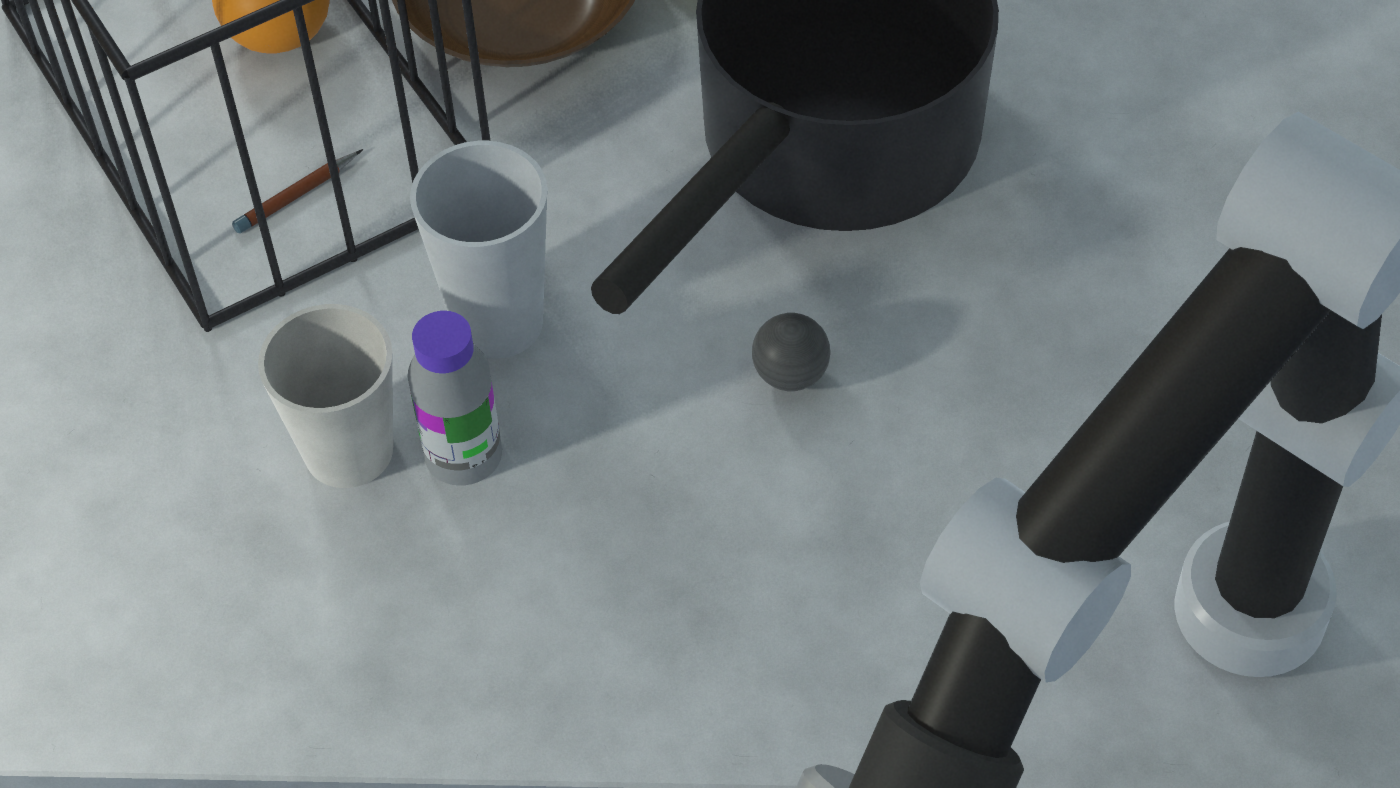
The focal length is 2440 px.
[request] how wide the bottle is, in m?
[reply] 0.04 metres.
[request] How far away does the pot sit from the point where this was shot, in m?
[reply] 1.46 metres.
